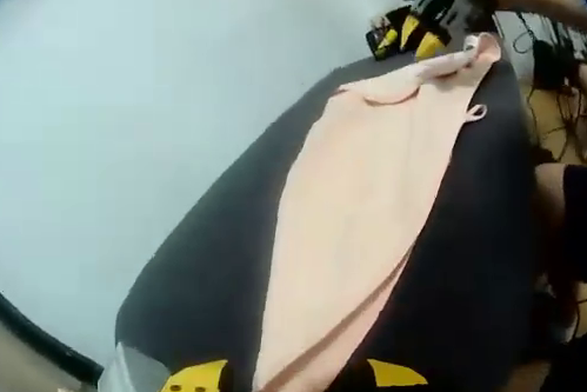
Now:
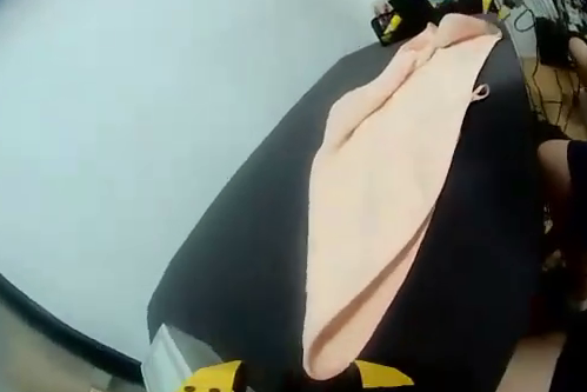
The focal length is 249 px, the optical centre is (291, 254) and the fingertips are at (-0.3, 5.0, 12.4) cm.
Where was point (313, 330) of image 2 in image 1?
[263, 377]
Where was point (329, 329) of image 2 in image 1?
[282, 376]
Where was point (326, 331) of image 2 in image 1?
[277, 379]
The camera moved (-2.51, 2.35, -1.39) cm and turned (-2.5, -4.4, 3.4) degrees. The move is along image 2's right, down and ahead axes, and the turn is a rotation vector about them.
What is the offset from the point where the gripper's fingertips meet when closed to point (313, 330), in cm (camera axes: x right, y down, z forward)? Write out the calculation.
Same point in image 1: (263, 377)
Lens distortion: too large to triangulate
Estimated depth ≈ 16.0 cm
Right of the camera = (x - centre x) × depth / focal length = (313 - 291) × 16.0 / 249 = 1.4 cm
Down from the camera = (y - centre y) × depth / focal length = (330 - 254) × 16.0 / 249 = 4.9 cm
From the fingertips = (right, down, depth) - fingertips = (1.4, 4.9, 16.0) - (-0.3, 5.0, 12.4) = (1.7, -0.1, 3.6) cm
Between the fingers? no
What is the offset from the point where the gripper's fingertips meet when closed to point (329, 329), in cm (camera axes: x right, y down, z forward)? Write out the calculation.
Same point in image 1: (282, 376)
Lens distortion: too large to triangulate
Estimated depth ≈ 15.7 cm
Right of the camera ≈ 2.5 cm
Down from the camera ≈ 4.9 cm
From the fingertips = (right, down, depth) - fingertips = (2.5, 4.9, 15.7) - (-0.3, 5.0, 12.4) = (2.8, -0.1, 3.3) cm
Between the fingers? no
